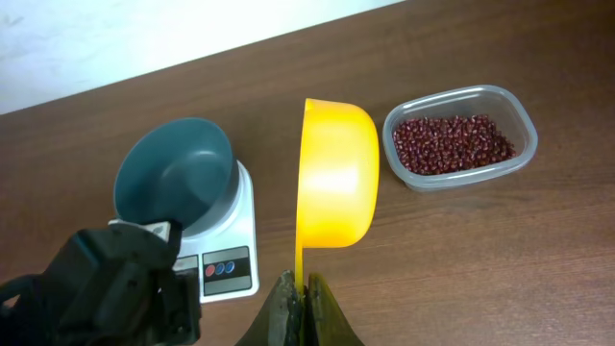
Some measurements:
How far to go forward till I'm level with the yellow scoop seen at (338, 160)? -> 2 cm
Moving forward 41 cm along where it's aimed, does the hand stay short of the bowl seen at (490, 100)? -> no
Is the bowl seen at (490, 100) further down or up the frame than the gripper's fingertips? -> up
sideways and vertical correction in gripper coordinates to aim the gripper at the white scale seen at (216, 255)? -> left 12 cm / down 21 cm
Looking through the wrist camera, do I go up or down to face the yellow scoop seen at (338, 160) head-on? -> up
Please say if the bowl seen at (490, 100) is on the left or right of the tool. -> right
